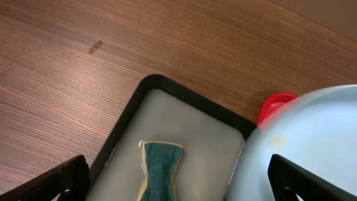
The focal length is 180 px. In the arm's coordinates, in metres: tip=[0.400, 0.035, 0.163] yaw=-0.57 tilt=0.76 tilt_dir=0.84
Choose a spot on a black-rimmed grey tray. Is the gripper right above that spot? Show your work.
Black-rimmed grey tray: pixel (195, 119)
Where the gripper would land: (160, 158)
Offset right in the image ≈ 0.053 m
Offset up in the image ≈ 0.058 m
Image right, in the arm's axes = (cos(yaw), sin(yaw)) = (cos(-0.57), sin(-0.57)) = (0.842, -0.540)
Image up, in the arm's axes = (-sin(yaw), cos(yaw)) = (0.540, 0.842)
Move = offset right × image right + offset up × image up = 0.053 × (0.842, -0.540) + 0.058 × (0.540, 0.842) = (0.076, 0.020) m
New position = tip + move = (0.400, 0.035) + (0.076, 0.020) = (0.476, 0.055) m
Distance to move = √(0.076² + 0.020²) = 0.079 m
Lined up (within 0.02 m)? 0.079 ≥ 0.02, so no
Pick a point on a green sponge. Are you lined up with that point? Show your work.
Green sponge: pixel (159, 170)
Where the gripper would land: (160, 158)
Offset right in the image ≈ -0.002 m
Offset up in the image ≈ -0.013 m
Image right, in the arm's axes = (cos(yaw), sin(yaw)) = (cos(-0.57), sin(-0.57)) = (0.842, -0.540)
Image up, in the arm's axes = (-sin(yaw), cos(yaw)) = (0.540, 0.842)
Move = offset right × image right + offset up × image up = -0.002 × (0.842, -0.540) + (-0.013) × (0.540, 0.842) = (-0.009, -0.010) m
New position = tip + move = (0.400, 0.035) + (-0.009, -0.010) = (0.391, 0.025) m
Distance to move = √((-0.009)² + (-0.010)²) = 0.013 m
Lined up (within 0.02 m)? 0.013 < 0.02, so yes
